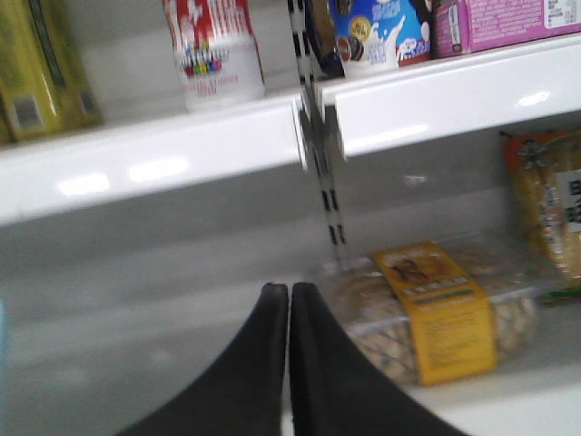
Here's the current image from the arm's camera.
How wide should I open the fingers to get around the yellow label?

7 centimeters

How far into the scene is the yellow label, counting from the camera?

41 centimeters

How much does the yellow label measure along its longest side?

16 centimeters

